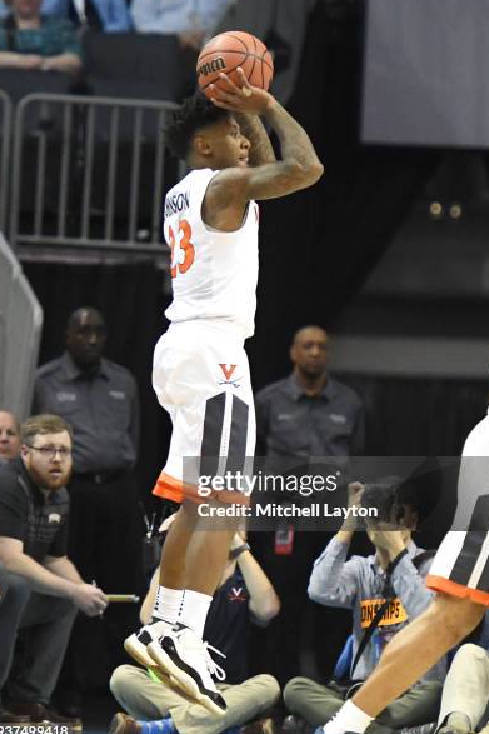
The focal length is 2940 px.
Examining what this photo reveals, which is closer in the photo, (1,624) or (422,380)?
(1,624)

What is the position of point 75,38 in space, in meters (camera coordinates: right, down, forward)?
(-1.19, -2.32, 20.78)

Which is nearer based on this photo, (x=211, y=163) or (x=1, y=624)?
(x=211, y=163)

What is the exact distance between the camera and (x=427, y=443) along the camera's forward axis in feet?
70.1

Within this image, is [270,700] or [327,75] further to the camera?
[327,75]

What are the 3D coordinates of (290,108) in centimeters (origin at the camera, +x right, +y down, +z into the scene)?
(33, -182, 2070)

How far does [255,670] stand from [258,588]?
2.14 m

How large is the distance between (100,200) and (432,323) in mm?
3955

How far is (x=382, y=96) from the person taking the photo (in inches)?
815

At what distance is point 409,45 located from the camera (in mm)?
20730

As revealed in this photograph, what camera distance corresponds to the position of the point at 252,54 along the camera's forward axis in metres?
11.4

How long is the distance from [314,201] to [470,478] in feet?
34.7

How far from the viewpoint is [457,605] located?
415 inches

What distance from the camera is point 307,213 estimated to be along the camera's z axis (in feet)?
69.3

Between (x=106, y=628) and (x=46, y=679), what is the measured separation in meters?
3.07

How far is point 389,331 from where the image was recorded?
75.9ft

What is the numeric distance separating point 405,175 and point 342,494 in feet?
26.9

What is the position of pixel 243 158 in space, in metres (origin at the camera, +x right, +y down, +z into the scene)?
(0.00, -0.83, 11.66)

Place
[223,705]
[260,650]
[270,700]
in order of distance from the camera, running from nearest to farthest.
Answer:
[223,705]
[270,700]
[260,650]

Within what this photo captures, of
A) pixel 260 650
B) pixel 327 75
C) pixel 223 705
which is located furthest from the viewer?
pixel 327 75

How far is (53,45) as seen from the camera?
20714 mm

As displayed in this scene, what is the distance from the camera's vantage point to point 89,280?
64.5 ft

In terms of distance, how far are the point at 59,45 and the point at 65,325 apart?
2.26m
